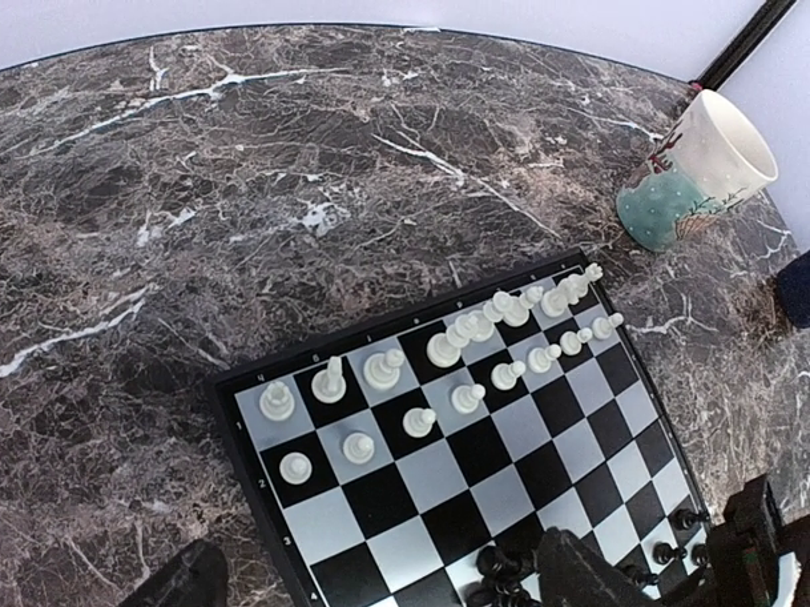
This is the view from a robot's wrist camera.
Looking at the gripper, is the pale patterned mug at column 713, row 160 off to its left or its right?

Right, judging by the image.

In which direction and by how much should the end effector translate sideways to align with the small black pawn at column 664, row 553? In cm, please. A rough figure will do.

Estimate: 19cm to the right.

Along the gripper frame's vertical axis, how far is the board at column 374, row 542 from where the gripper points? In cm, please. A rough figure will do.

Move 10cm down.

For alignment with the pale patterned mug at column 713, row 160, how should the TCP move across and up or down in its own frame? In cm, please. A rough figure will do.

Shift 25cm to the right and 9cm up.

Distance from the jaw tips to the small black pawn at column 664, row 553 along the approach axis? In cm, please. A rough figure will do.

About 9cm.

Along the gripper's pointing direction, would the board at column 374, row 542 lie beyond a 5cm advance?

Yes.

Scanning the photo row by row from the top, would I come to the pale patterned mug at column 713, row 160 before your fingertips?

Yes.

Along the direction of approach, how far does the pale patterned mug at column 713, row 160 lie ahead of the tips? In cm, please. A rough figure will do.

22cm from the fingertips.

